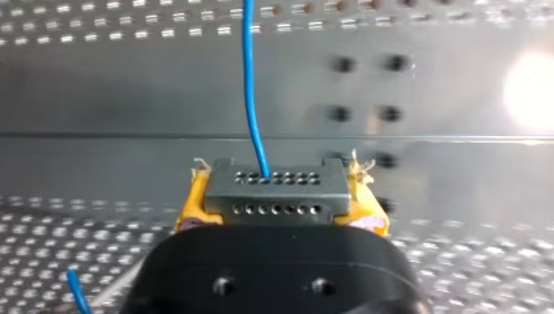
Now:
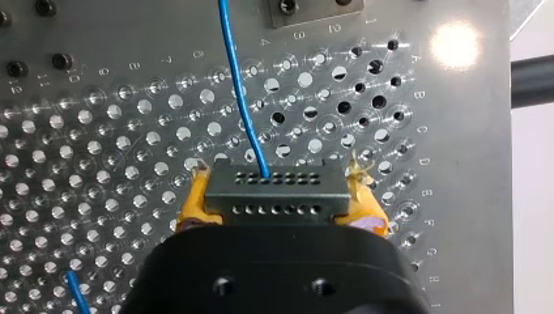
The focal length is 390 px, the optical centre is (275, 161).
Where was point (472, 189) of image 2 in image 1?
out of view
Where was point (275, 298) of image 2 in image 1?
on the gripper
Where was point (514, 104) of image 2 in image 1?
out of view
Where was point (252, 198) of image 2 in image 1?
moved
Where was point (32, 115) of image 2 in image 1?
hidden
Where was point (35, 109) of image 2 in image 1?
hidden
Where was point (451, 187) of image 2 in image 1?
out of view
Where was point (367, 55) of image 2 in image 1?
out of view
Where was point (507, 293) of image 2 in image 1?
out of view
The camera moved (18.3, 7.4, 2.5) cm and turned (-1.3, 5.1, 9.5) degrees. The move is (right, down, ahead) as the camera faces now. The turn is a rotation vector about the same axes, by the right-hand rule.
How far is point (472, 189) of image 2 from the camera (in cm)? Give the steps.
In image 1: out of view, so can't triangulate
Depth ≈ 23.8 cm
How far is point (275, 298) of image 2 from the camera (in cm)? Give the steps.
In image 1: it moves with the camera, so can't triangulate
Depth ≈ 6.9 cm
